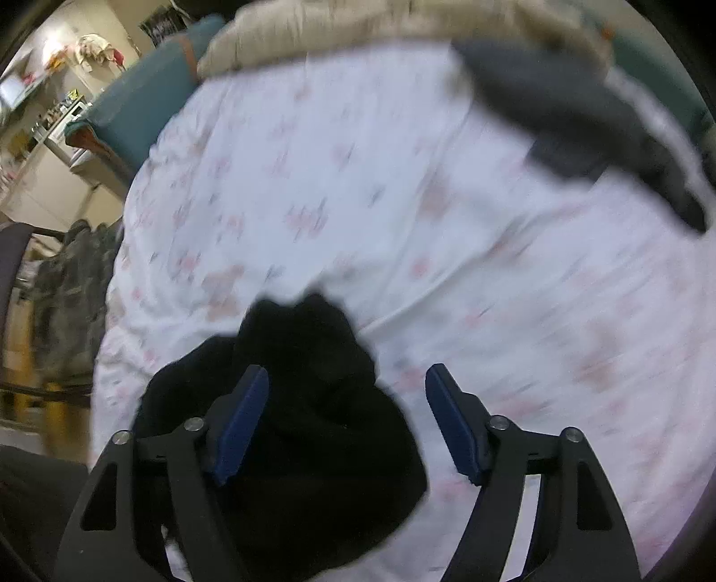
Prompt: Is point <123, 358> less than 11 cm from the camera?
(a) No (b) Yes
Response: a

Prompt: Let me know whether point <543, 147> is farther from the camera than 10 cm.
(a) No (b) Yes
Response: b

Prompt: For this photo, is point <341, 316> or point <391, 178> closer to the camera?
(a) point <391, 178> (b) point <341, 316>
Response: b

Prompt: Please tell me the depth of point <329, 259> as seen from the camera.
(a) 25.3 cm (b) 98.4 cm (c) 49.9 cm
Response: a

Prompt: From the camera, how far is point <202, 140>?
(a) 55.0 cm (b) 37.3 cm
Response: b

